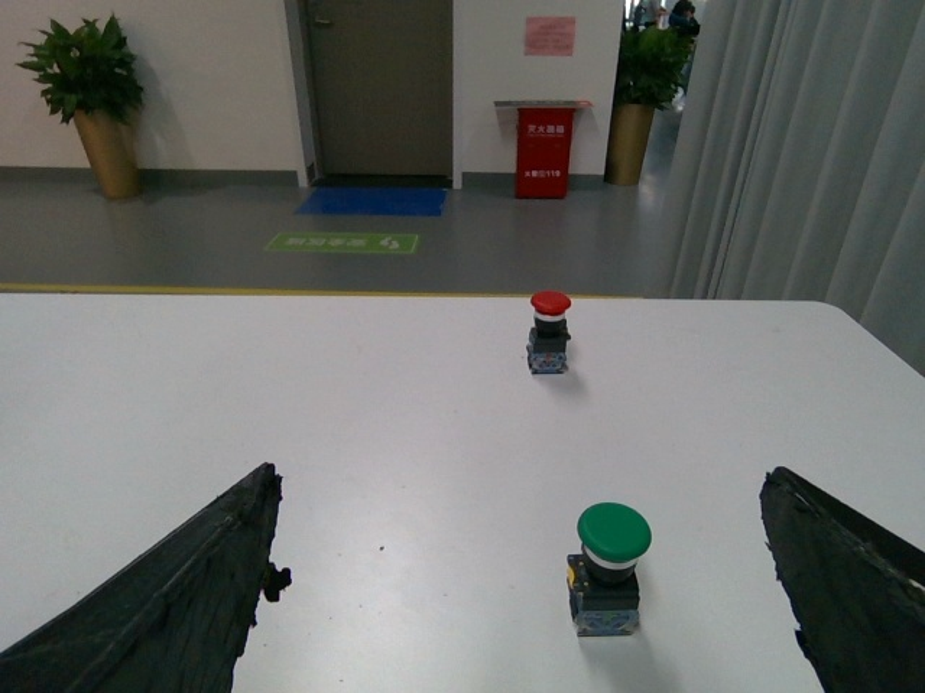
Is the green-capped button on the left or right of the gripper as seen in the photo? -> Right
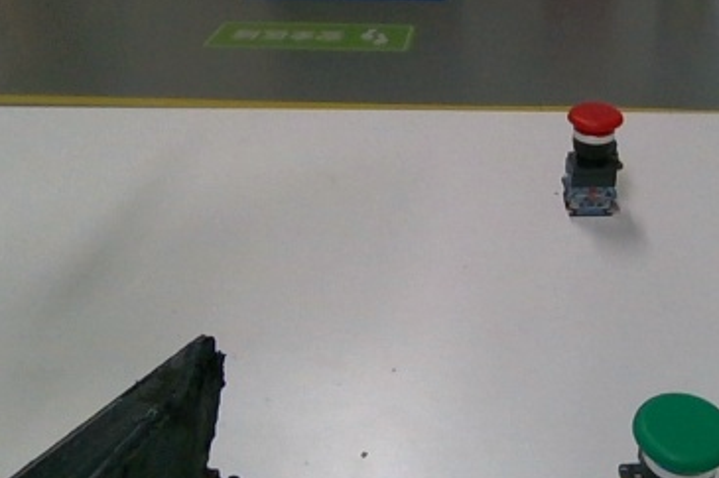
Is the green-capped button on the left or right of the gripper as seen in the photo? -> Right
